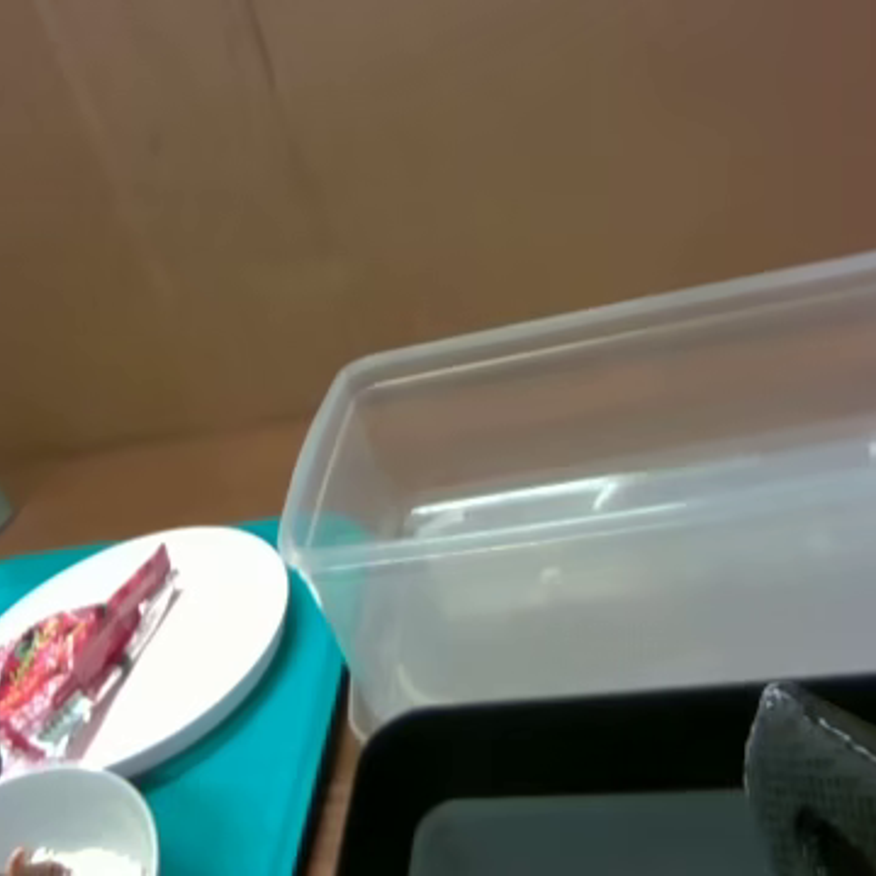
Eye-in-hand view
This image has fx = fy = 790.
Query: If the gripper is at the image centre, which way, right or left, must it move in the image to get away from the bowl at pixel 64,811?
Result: Right
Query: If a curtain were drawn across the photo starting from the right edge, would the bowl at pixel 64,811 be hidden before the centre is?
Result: No
